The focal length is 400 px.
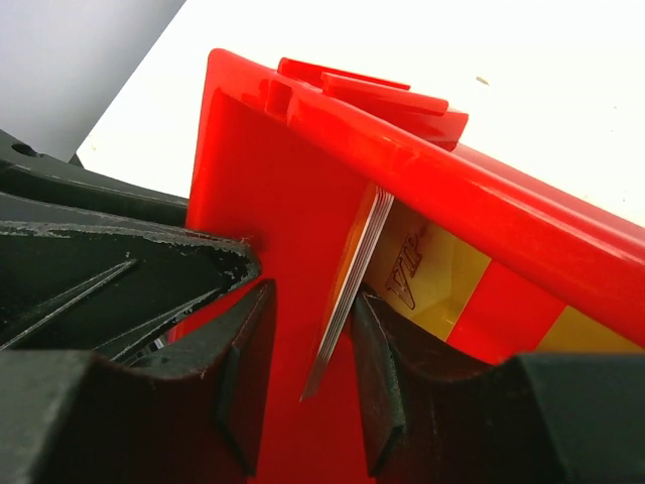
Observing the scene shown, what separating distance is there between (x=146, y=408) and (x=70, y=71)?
2.032 ft

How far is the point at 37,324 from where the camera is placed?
0.380ft

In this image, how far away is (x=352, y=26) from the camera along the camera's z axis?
375 mm

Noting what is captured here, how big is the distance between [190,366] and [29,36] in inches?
22.98

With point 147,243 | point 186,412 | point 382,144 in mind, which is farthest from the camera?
point 147,243

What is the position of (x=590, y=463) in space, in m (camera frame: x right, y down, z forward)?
(0.020, 0.016, 0.028)

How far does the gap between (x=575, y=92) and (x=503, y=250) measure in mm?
277

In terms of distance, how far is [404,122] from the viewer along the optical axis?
0.388 ft

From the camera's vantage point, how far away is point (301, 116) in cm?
8.7

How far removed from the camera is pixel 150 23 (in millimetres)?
544

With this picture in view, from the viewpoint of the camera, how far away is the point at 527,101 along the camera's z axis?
28.7 centimetres

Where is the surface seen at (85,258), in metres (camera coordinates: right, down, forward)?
(-0.068, 0.005, 0.113)

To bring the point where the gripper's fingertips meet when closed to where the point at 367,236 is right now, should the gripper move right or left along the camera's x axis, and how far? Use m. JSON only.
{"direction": "right", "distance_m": 0.019}

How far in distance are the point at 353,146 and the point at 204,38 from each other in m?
0.48

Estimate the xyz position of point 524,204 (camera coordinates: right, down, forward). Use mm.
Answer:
(32, -6, 61)

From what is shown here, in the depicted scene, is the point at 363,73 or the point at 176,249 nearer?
the point at 176,249

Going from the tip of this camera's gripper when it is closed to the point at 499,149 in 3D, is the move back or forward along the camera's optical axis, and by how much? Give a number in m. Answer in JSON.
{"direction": "forward", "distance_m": 0.139}

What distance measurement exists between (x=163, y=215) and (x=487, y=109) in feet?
0.85

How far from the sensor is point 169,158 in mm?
455

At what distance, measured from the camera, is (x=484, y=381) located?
40mm

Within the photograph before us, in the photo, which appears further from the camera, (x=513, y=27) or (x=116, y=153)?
(x=116, y=153)

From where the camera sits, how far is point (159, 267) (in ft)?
0.39

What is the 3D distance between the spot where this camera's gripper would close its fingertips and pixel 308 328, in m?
0.03

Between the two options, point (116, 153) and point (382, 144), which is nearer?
point (382, 144)

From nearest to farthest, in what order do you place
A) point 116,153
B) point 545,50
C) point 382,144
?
1. point 382,144
2. point 545,50
3. point 116,153

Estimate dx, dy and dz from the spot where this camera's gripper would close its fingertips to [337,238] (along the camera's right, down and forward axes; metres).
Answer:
(0.009, -0.020, 0.004)

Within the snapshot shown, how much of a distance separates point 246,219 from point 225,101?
0.04 meters
